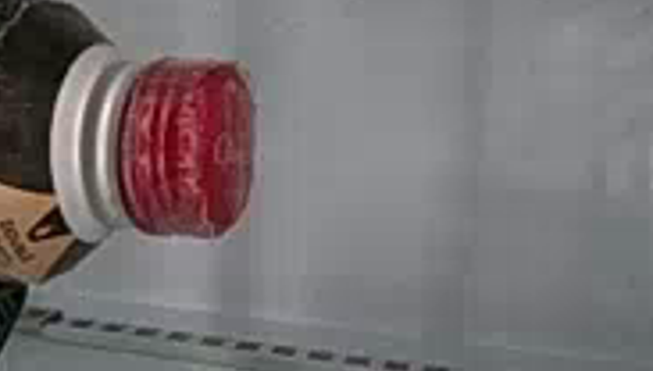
depth at pixel (615, 347) - 11.8 inches
depth at pixel (287, 269) - 12.7 inches
depth at pixel (515, 226) - 11.9 inches
depth at pixel (405, 87) - 11.9 inches
depth at pixel (604, 297) - 11.7 inches
depth at pixel (397, 340) - 12.5 inches
pixel (615, 347) / pixel (515, 226) distance - 2.2 inches
pixel (297, 62) distance to camera - 12.2 inches
